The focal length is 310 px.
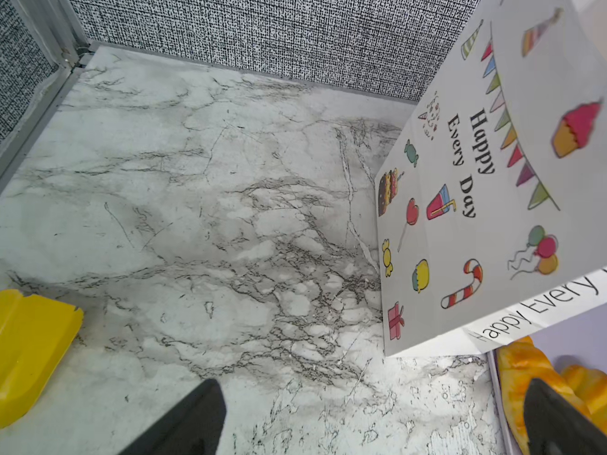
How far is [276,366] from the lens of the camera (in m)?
0.301

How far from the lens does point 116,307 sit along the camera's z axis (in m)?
0.323

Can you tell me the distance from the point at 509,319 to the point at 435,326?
6.2cm

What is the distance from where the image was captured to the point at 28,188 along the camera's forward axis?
14.91 inches

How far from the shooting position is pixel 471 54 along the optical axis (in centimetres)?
20.7

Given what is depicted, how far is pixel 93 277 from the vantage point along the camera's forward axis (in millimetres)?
336

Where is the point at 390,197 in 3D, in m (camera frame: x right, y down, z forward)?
(0.100, -0.031, 0.335)

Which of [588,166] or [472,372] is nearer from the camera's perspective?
[588,166]

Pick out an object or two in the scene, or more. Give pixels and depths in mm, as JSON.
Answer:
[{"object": "yellow plastic scoop", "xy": [8, 357], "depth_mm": 294}]

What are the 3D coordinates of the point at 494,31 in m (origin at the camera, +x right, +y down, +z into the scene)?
(0.130, -0.126, 0.184)

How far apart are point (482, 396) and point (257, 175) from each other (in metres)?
0.347

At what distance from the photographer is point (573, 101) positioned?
0.123 m

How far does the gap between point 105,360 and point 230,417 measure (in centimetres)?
11.3

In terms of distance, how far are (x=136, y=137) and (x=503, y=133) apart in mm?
406

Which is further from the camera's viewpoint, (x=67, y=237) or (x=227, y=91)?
(x=227, y=91)

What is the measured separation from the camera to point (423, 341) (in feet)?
0.762

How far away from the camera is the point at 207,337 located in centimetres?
31.2

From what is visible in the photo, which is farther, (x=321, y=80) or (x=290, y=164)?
(x=321, y=80)
